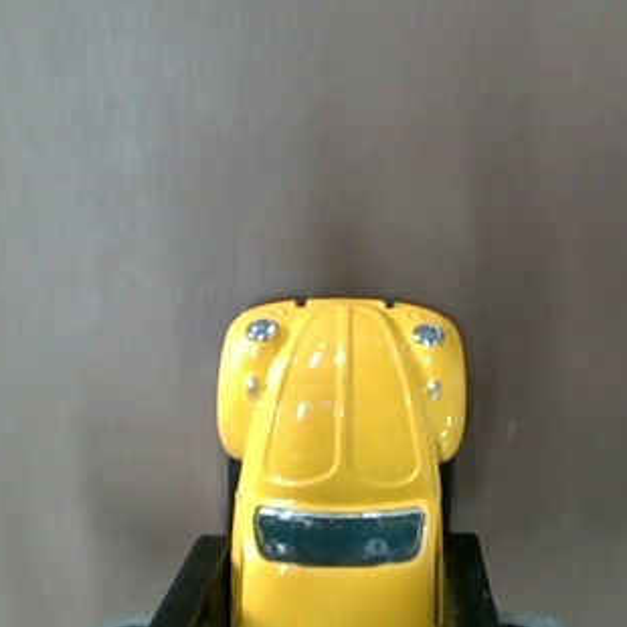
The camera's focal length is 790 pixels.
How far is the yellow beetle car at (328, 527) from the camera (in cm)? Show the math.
True size ~ 3.7 cm
Endpoints: (231, 527), (441, 527)
Apparent size = 441 - 231 = 210 px
Distance from the camera = focal length * true size / apparent size = 790 * 3.7 / 210 = 13.9 cm
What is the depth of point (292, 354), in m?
0.140
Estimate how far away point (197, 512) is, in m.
0.164
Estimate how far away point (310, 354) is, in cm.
13.9
